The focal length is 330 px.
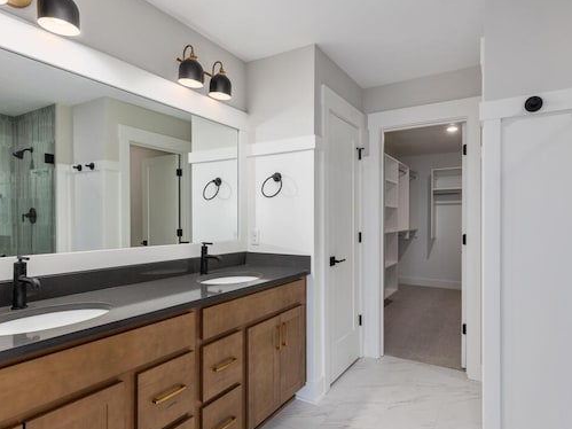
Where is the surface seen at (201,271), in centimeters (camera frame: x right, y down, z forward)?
(-54, 37, 219)

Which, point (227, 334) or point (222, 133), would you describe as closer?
point (227, 334)

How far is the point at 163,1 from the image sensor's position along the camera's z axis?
1.95 metres

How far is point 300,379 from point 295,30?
7.58ft

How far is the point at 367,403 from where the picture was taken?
2.23 m

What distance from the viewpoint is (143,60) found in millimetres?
1939

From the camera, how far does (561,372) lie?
1.36 metres

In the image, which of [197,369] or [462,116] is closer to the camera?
[197,369]

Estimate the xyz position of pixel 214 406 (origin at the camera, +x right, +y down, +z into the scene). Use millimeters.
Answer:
(-328, 902, 1564)

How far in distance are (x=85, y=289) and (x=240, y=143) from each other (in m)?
1.43

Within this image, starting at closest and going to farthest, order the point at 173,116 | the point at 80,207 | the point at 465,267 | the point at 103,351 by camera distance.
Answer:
the point at 103,351, the point at 80,207, the point at 173,116, the point at 465,267

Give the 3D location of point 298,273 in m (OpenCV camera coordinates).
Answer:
(0.09, 0.39, 2.18)

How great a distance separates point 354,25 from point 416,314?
3471 mm

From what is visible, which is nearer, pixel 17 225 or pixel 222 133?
pixel 17 225

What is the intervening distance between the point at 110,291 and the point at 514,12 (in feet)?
7.53

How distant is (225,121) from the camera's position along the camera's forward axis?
8.00 ft

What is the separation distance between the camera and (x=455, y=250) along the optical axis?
5637 millimetres

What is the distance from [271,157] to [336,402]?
5.94 ft

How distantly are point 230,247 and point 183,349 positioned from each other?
111 centimetres

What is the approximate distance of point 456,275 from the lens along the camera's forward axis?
5.60 meters

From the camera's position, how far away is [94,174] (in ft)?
5.84

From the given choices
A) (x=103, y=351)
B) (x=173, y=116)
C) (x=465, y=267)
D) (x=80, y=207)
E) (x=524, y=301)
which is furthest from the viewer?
(x=465, y=267)

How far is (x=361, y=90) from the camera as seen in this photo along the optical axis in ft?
10.1
